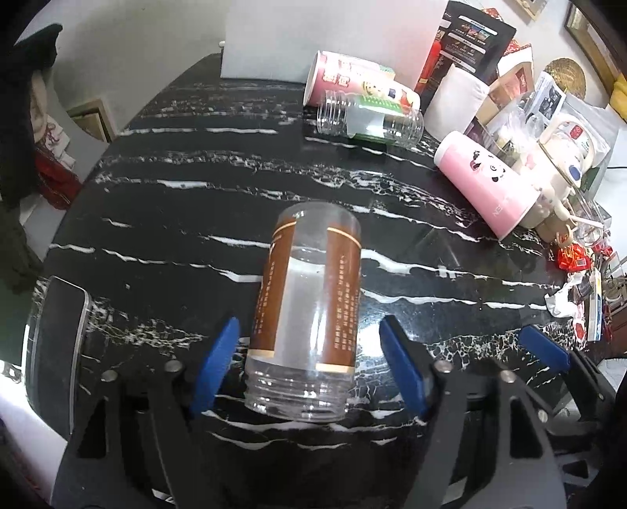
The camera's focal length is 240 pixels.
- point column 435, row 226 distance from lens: 9 inches
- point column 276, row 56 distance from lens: 12 inches
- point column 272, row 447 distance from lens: 5 inches
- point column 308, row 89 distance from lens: 12 inches
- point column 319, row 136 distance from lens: 11 inches
